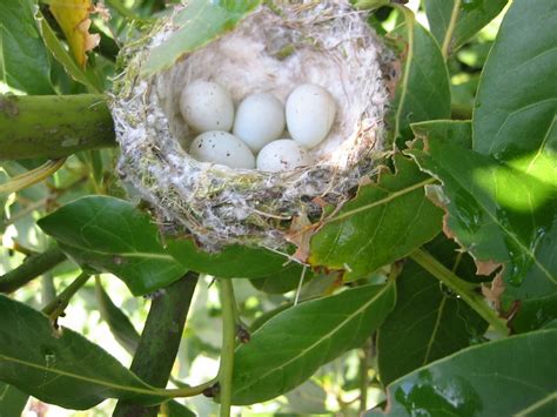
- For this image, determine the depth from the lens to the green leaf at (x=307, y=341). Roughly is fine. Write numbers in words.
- eleven inches
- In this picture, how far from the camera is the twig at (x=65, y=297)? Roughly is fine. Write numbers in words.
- eleven inches
